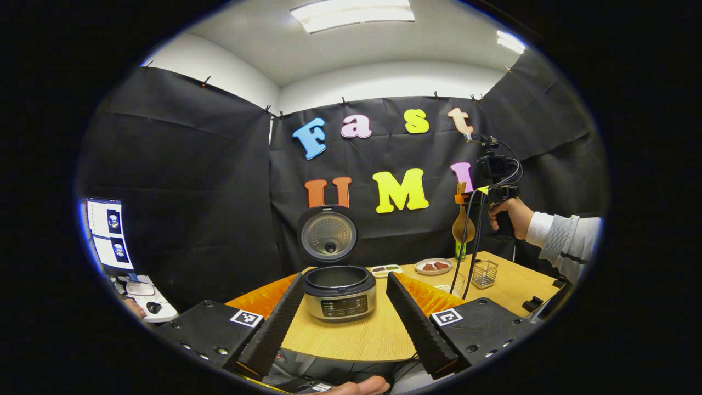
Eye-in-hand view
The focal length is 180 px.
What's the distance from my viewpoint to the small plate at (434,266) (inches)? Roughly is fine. 30
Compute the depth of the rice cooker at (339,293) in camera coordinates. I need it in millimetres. 395
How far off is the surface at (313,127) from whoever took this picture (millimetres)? 1181
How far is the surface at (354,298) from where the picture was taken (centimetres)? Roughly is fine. 39
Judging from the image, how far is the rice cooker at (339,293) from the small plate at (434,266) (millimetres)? 590
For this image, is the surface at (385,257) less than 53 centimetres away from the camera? No.
